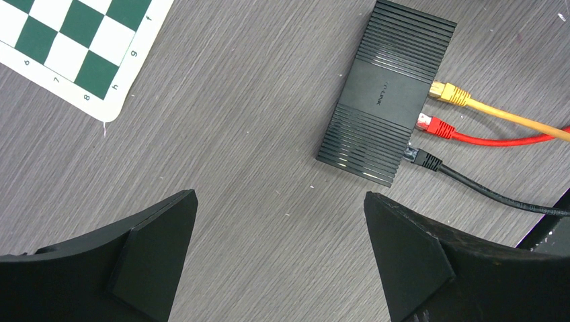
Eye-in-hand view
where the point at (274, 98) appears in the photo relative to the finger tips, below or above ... above
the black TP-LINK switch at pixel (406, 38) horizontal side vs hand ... right
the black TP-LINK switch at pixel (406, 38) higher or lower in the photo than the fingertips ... higher
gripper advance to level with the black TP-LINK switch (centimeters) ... 14.0
